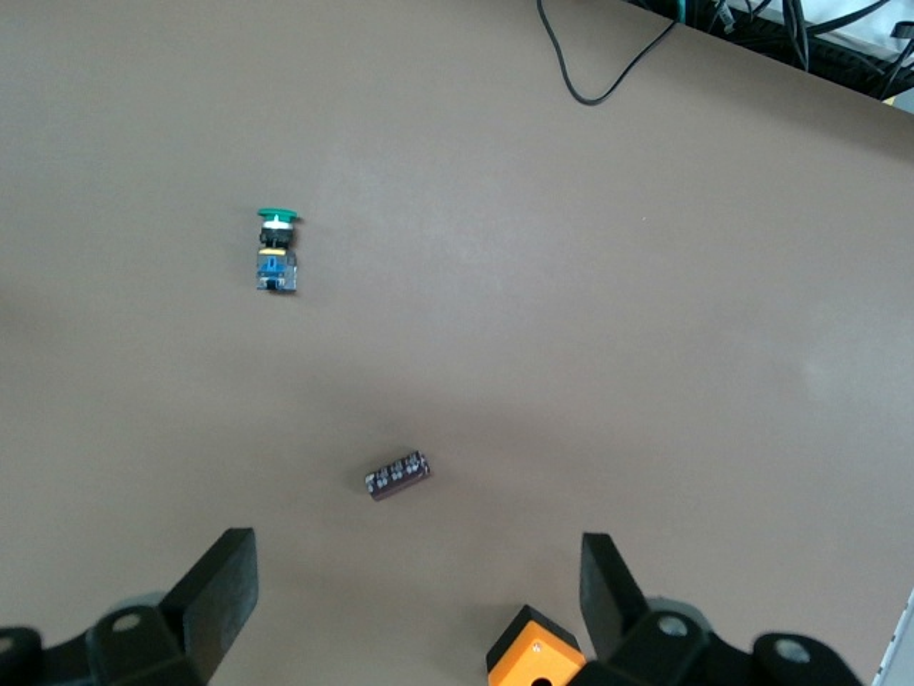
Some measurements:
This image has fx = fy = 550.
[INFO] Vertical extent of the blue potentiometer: 3.6 centimeters.
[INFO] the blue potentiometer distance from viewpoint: 52.5 centimeters.
